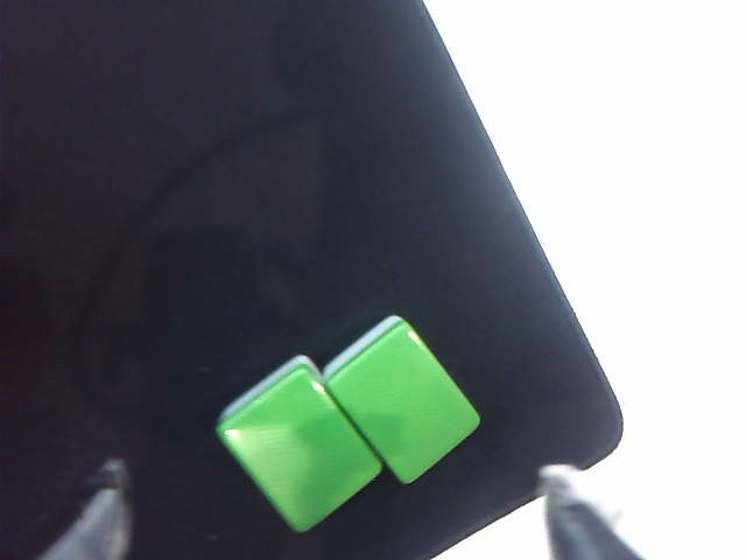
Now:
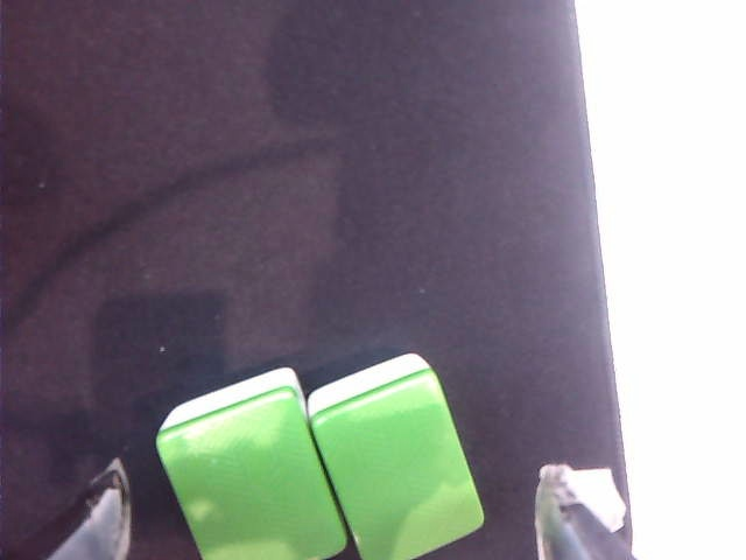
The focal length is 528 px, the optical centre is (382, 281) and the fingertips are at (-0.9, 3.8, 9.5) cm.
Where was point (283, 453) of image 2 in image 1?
[313, 412]
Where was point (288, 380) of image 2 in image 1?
[303, 361]
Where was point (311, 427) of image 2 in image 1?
[328, 387]
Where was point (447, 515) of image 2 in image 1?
[450, 423]
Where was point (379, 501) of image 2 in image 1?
[394, 427]
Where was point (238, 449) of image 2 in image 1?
[280, 419]
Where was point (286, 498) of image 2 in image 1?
[324, 445]
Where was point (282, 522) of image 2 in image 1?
[327, 464]
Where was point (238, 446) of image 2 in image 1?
[279, 417]
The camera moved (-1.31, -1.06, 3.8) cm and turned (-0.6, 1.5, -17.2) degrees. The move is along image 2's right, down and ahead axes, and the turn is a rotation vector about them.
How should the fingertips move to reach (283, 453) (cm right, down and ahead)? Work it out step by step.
In image 1: (313, 412)
Lens distortion: small
Corrected for the turn = (313, 412) rotated by (0.6, -1.5, 17.2) degrees = (264, 378)
Parallax in y = 378 − 453 = -75 px
Pixels from centre = 378 − 281 = 97 px
Depth = (focal length × move down − pixels from centre × move ahead) / parallax = (528 × (-1.06) − 97 × 3.8) / (-75) = (-559.68 − 368.6) / (-75) = -928.28 / (-75) = 12.4 cm
Right of the camera = (x − centre x) × depth / focal length = (283 − 382) × 12.4 / 528 = -2.3 cm
Down from the camera = (y − centre y) × depth / focal length = (453 − 281) × 12.4 / 528 = 4.0 cm
From the fingertips = (right, down, depth) − fingertips = (-2.3, 4.0, 12.4) − (-0.9, 3.8, 9.5) = (-1.4, 0.2, 2.9) cm
Would the fingertips close on that exact spot? no
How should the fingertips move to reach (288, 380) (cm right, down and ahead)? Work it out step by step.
In image 1: (303, 361)
Lens distortion: small
Corrected for the turn = (303, 361) rotated by (0.6, -1.5, 17.2) degrees = (270, 327)
Parallax in y = 327 − 380 = -53 px
Pixels from centre = 327 − 281 = 46 px
Depth = (focal length × move down − pixels from centre × move ahead) / parallax = (528 × (-1.06) − 46 × 3.8) / (-53) = (-559.68 − 174.8) / (-53) = -734.48 / (-53) = 13.9 cm
Right of the camera = (x − centre x) × depth / focal length = (288 − 382) × 13.9 / 528 = -2.5 cm
Down from the camera = (y − centre y) × depth / focal length = (380 − 281) × 13.9 / 528 = 2.6 cm
From the fingertips = (right, down, depth) − fingertips = (-2.5, 2.6, 13.9) − (-0.9, 3.8, 9.5) = (-1.6, -1.2, 4.4) cm
Would the fingertips close on that exact spot? no
